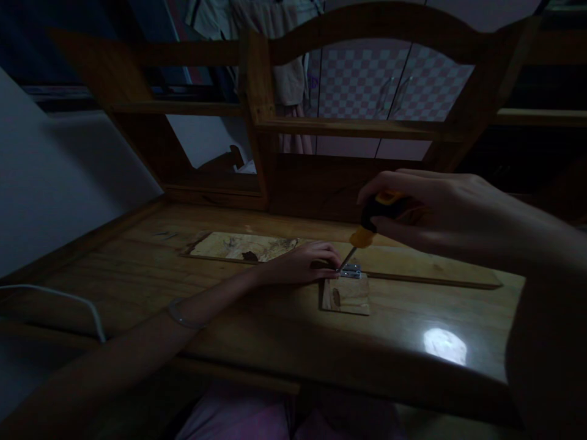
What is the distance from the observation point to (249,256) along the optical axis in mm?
363

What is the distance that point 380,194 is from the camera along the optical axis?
16.1 centimetres

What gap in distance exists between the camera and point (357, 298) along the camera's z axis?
11.16 inches

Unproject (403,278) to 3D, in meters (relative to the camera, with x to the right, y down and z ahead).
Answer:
(0.184, 0.130, 0.304)

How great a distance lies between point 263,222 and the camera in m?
0.484

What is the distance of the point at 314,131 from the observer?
0.334m

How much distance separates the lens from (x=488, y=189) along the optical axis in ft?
0.367

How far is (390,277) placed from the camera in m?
0.305

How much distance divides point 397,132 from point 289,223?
32.3 cm

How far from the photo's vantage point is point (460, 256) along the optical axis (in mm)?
109

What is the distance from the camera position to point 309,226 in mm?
466

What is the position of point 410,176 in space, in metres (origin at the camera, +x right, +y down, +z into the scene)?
(0.083, -0.041, 0.130)

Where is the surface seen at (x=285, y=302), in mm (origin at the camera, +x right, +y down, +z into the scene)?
(-12, 169, 293)

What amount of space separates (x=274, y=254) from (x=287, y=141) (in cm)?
93.2

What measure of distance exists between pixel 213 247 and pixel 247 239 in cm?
6.8

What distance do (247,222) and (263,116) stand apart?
0.987ft
